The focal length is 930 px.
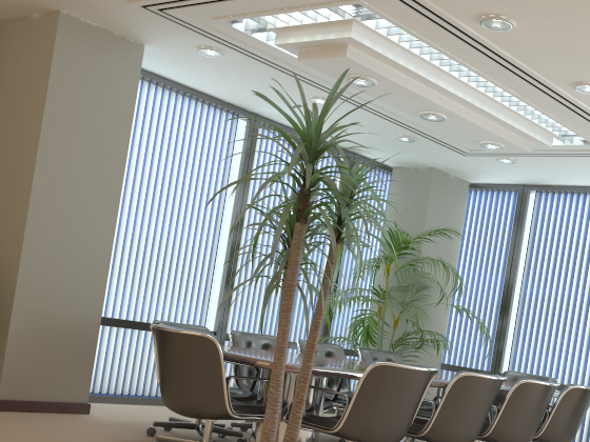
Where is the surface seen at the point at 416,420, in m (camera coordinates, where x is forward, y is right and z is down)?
(6.90, 0.92, 1.51)

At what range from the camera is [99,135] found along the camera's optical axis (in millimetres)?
7580

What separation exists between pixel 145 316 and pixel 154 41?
2642mm

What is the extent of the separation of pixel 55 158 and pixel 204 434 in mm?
2562

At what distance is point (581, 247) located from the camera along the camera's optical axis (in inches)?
411

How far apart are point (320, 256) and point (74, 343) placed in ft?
12.7

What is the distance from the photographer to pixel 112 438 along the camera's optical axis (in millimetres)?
6478

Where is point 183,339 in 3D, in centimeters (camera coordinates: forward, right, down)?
(573, -68, 73)

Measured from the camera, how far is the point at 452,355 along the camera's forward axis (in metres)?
11.3

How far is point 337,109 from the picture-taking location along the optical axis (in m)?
8.91

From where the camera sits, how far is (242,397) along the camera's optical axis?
688 centimetres

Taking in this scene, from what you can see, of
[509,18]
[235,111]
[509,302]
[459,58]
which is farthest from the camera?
[509,302]

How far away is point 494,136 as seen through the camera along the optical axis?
317 inches

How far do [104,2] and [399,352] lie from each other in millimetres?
5508

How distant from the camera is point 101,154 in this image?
7.60m

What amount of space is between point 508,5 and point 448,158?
15.6 ft

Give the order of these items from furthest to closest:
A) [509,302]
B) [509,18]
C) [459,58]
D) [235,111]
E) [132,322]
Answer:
[509,302], [235,111], [132,322], [459,58], [509,18]

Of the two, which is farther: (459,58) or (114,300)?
(114,300)

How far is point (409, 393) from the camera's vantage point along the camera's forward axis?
18.9 ft

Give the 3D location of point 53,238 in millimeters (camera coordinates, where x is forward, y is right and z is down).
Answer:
(7299, -1850, 145)

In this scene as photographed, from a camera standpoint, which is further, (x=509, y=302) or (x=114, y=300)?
(x=509, y=302)

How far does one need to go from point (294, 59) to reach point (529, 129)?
7.21 ft

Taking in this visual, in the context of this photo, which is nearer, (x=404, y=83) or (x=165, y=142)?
(x=404, y=83)
